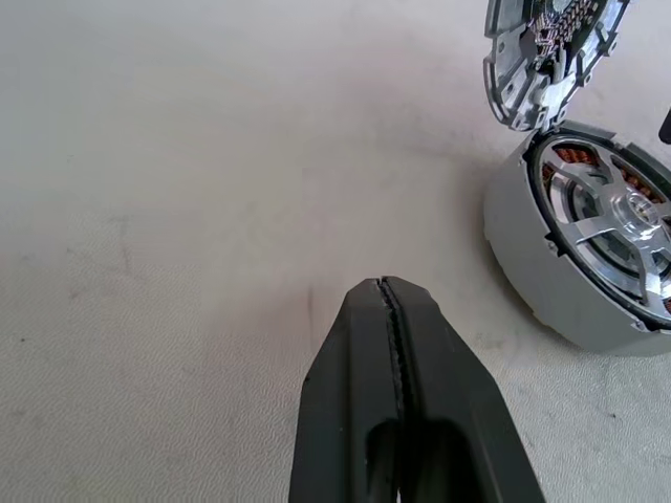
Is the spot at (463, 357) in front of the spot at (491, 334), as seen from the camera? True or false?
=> True.
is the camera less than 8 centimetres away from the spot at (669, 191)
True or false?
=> False.
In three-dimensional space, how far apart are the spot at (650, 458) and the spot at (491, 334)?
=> 5.7 centimetres.
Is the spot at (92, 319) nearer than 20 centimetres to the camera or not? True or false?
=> True.
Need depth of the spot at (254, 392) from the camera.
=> 10.5 centimetres.
